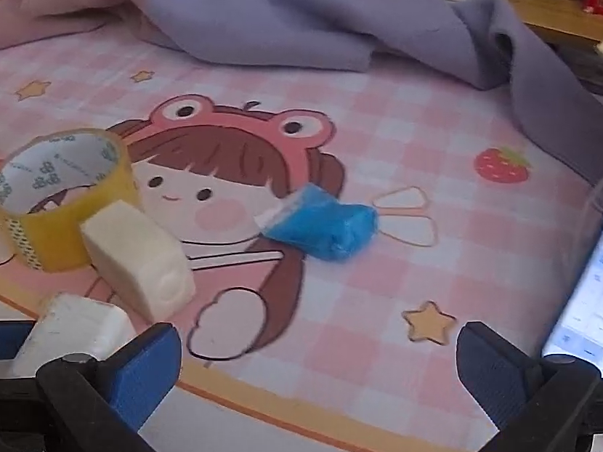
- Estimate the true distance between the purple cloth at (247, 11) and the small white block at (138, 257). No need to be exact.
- 260 mm
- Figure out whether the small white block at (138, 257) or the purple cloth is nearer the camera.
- the small white block
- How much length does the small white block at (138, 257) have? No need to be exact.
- 64 mm
